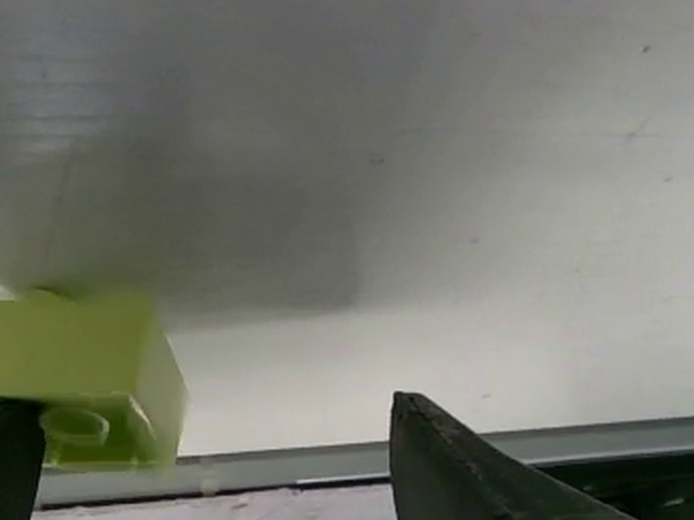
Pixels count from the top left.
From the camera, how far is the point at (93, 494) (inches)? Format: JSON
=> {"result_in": 10.8}
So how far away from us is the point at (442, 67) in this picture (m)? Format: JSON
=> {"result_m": 0.108}
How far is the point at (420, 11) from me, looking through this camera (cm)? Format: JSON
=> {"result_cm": 9.9}
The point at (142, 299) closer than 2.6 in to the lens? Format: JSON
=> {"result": false}
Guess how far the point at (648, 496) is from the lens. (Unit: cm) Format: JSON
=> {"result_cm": 38.0}
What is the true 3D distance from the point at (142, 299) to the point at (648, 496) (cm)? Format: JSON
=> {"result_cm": 30.9}
